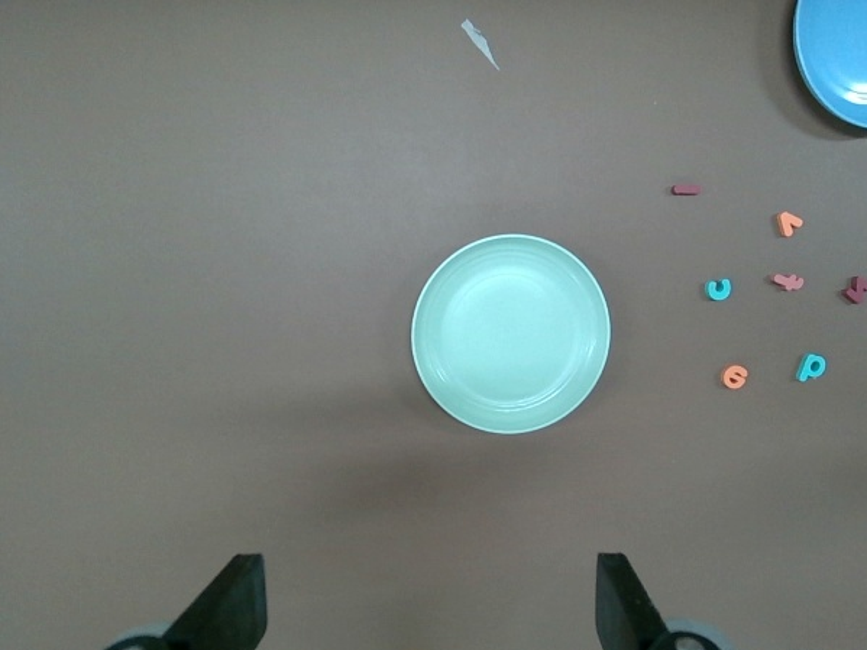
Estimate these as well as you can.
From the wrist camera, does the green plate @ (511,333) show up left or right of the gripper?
Right, I think.
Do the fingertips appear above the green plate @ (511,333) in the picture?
No.
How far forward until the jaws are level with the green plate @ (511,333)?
41.4 cm from the fingertips.
